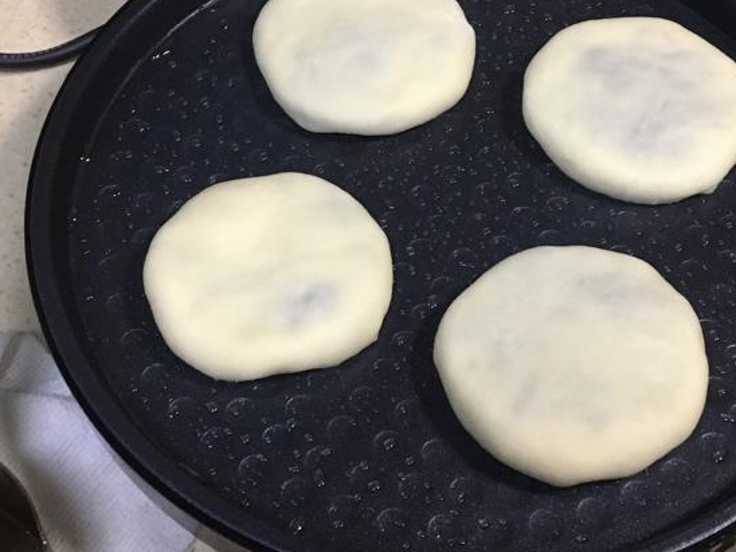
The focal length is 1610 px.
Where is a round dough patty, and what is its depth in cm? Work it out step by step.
Position in the image: (574, 364)
Opposite edges: (437, 341), (707, 387)
Size in the image = √((707 - 437)² + (387 - 341)²) = 274 px
Actual size ≈ 9.6 cm
Distance from the camera = focal length · actual size / size in the image = 1610 · 9.6 / 274 = 56.4 cm
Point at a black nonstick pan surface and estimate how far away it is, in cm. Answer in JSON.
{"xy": [446, 228], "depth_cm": 61.5}
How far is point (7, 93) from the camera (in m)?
0.702
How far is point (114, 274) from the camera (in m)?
0.595
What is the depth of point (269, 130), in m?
0.642
